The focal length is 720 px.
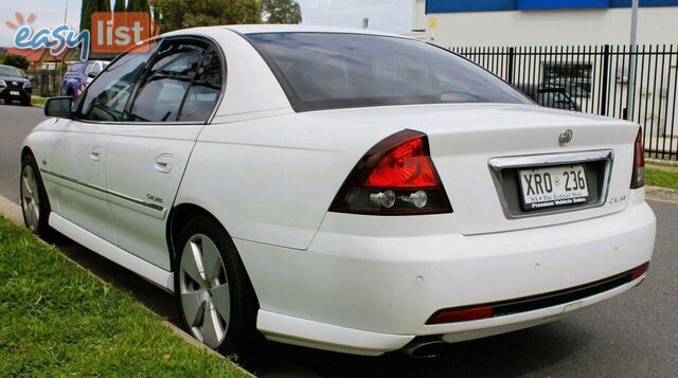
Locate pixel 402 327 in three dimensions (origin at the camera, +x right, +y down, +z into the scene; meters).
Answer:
(0.23, 0.50, 2.58)

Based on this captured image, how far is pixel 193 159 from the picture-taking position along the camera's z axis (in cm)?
332

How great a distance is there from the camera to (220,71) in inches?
139

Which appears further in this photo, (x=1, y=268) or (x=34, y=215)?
(x=34, y=215)

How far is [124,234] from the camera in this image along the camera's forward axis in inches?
159

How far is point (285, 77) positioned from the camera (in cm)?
323

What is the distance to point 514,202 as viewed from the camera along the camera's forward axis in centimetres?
275

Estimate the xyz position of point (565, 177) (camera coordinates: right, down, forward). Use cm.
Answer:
(93, -5, 294)

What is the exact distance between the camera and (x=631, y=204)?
327 cm

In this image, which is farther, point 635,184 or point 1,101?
point 1,101

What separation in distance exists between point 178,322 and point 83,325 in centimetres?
65

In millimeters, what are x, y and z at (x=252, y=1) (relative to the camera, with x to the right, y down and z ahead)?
(-4842, -10516, 40219)

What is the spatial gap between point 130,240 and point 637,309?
2991mm

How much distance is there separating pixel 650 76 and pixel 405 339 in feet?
70.7

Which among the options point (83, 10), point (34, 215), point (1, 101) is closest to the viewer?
point (34, 215)

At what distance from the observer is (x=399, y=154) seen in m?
2.58

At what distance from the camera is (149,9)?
150 ft

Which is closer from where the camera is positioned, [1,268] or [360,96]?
[360,96]

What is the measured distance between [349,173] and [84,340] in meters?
1.51

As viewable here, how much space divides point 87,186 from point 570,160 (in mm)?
2881

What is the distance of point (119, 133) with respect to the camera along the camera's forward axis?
4078mm

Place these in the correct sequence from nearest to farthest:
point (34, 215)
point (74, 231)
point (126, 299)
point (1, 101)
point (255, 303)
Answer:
point (255, 303), point (126, 299), point (74, 231), point (34, 215), point (1, 101)

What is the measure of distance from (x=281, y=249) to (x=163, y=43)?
6.41 feet
